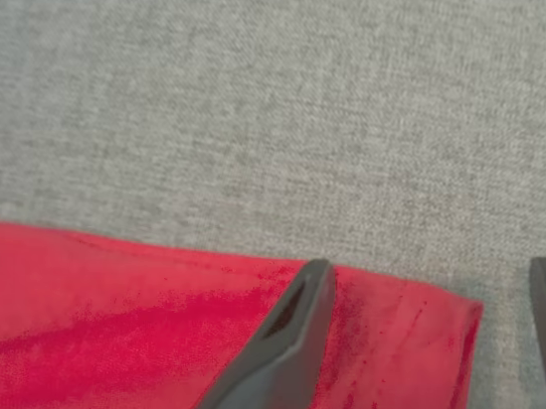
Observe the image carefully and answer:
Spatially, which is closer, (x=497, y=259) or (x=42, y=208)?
(x=497, y=259)

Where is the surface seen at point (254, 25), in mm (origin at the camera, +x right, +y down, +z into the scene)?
(-4, -45, 129)

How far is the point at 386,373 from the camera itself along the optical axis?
10.3 cm

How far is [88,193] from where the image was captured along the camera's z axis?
0.126 m

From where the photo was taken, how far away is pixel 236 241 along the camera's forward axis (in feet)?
0.385

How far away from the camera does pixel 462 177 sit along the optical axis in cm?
11.2

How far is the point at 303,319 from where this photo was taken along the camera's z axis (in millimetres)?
89

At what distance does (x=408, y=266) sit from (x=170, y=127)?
6.5 centimetres

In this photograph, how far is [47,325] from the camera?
0.371 feet

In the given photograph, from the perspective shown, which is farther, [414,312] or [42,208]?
[42,208]

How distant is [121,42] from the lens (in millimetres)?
133

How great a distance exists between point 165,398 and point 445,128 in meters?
0.087

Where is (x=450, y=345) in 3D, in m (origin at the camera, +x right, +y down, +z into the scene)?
(0.038, 0.031, 0.101)

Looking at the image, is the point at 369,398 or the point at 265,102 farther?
the point at 265,102

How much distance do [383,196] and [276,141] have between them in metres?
0.028

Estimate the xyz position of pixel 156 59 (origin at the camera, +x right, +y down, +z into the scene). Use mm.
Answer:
(-27, -35, 131)

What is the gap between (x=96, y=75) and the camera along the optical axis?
0.132 meters

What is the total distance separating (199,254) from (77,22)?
66 millimetres

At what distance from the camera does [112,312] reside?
11.2 centimetres

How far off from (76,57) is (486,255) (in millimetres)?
109

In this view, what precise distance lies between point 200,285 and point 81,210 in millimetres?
34
